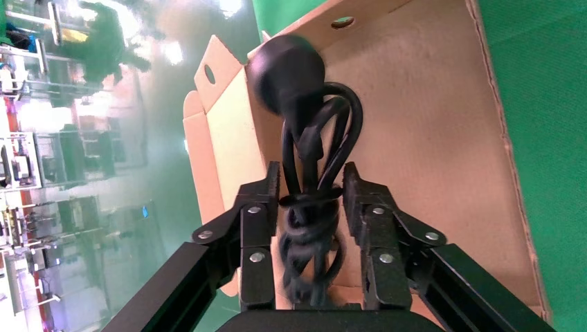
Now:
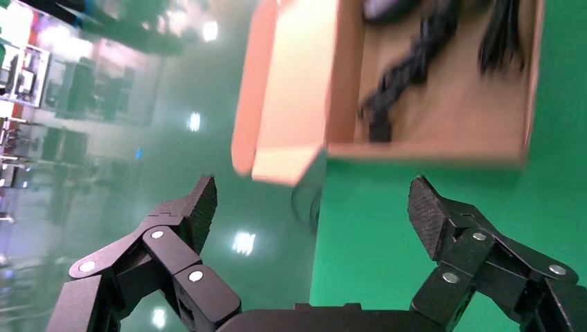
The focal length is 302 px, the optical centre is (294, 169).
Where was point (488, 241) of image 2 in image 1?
on the gripper
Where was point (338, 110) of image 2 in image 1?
hidden
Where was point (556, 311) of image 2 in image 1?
on the gripper
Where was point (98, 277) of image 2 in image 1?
on the gripper
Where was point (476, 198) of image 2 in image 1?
out of view
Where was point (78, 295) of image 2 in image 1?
on the gripper
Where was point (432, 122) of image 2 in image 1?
hidden
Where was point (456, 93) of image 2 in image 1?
[435, 221]
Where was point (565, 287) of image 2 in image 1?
on the gripper
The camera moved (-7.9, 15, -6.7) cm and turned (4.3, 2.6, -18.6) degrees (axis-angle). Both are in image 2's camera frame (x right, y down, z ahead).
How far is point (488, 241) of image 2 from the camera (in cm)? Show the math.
Same point in image 1: it moves with the camera, so can't triangulate
Depth by eye ≈ 10.0 cm
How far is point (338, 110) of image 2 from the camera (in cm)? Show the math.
Same point in image 1: hidden, so can't triangulate
Depth by eye ≈ 32.0 cm
